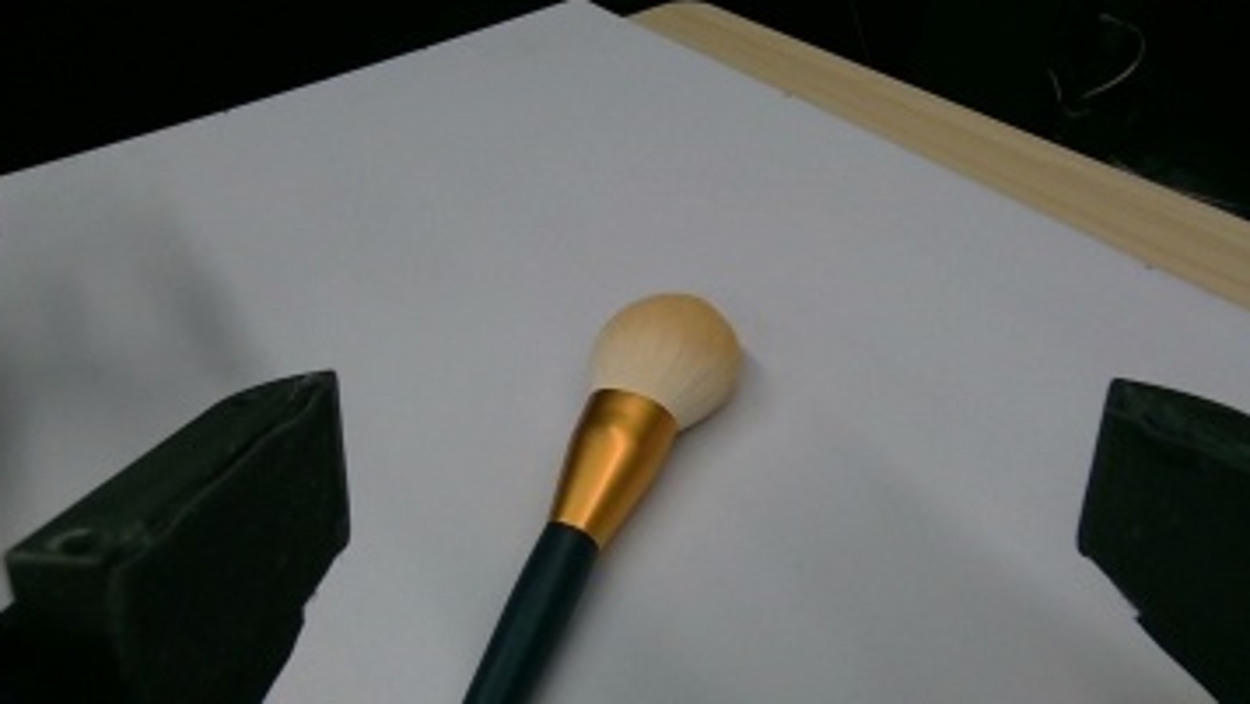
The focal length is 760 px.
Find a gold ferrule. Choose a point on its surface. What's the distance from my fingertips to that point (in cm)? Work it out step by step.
Where the fingertips would meet: at (696, 384), depth ≈ 11.2 cm
Gold ferrule: at (625, 436), depth ≈ 22.2 cm
Forward = object depth − fingertip depth = 22.2 − 11.2 = 11.0 cm
Right of the fingertips ≈ -1.2 cm
Down from the fingertips ≈ 2.2 cm
Total distance = √(forward² + right² + down²) = √(11.0² + (-1.2)² + 2.2²) = 11.3 cm
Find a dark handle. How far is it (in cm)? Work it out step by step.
Location: (558, 569)
Edge pixels: (494, 635), (544, 660)
Apparent size = √((544 − 494)² + (660 − 635)²) = 56 px
Real size ≈ 1.4 cm
Distance = focal length × real size ÷ apparent size = 760 × 1.4 ÷ 56 = 19.0 cm
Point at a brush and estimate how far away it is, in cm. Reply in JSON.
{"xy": [667, 355], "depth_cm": 23.5}
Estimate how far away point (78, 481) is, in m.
0.246
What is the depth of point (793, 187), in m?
0.349
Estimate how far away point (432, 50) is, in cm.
48.0
